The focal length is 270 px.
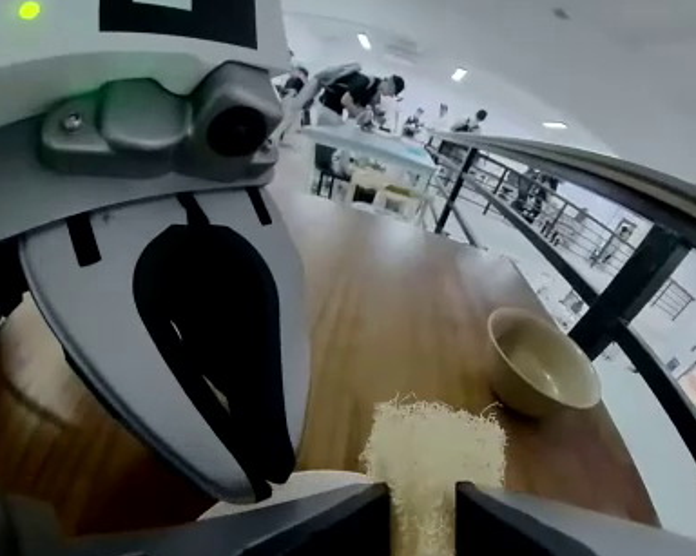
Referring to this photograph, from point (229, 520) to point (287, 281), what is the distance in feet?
0.296

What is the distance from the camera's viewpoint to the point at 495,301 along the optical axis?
344mm

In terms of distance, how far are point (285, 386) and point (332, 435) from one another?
0.242 ft

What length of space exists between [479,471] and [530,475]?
97mm

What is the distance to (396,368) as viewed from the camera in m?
0.208

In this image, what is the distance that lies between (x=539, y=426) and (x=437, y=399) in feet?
0.325

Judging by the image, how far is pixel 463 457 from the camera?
0.315 ft

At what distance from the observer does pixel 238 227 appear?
0.111 meters

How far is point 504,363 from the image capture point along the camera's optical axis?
0.554 ft

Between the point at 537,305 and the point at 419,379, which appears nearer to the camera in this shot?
the point at 419,379

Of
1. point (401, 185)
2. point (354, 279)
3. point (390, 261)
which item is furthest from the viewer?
point (401, 185)

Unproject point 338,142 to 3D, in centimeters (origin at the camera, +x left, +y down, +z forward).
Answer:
(7.9, -77.6, 159.2)

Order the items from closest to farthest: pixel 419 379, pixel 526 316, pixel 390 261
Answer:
1. pixel 419 379
2. pixel 526 316
3. pixel 390 261

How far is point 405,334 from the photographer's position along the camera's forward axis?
247 mm

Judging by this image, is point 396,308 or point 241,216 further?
point 396,308

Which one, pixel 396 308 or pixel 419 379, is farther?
pixel 396 308

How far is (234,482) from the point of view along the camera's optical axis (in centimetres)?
7.4

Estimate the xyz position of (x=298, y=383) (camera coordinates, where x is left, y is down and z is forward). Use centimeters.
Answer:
(2.1, 4.1, 10.7)

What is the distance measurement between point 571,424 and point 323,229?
0.395m

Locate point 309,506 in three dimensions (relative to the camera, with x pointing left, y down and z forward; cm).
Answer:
(1.6, 6.9, 6.8)

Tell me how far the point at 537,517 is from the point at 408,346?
19.0 cm

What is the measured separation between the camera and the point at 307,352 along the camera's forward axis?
117 millimetres

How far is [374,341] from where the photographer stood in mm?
231
